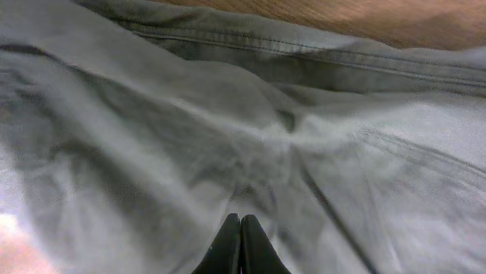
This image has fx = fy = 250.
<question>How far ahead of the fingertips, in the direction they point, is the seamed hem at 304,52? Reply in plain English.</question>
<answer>Looking down the gripper's axis, the fingertips are behind the seamed hem at 304,52 by 12.6 centimetres.</answer>
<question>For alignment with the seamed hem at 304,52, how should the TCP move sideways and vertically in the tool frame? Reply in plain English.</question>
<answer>The horizontal and vertical correction to target the seamed hem at 304,52 is 4.8 centimetres to the right and 5.1 centimetres up.</answer>
